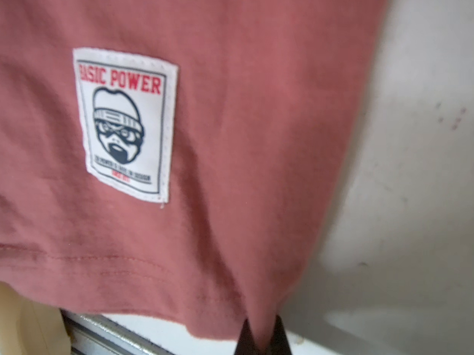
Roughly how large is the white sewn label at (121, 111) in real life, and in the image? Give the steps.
Real size: about 4.3 cm
Edges: (116, 188), (126, 52)
Apparent size = sqrt((126 - 116)^2 + (188 - 52)^2) = 136 px
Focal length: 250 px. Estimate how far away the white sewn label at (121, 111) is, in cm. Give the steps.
Depth = focal length * real size / apparent size = 250 * 4.3 / 136 = 7.9 cm
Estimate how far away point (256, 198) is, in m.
0.076
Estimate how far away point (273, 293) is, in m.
0.085
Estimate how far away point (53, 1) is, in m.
0.073
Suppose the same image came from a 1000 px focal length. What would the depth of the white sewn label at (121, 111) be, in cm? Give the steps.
Depth = focal length * real size / apparent size = 1000 * 4.3 / 136 = 31.6 cm
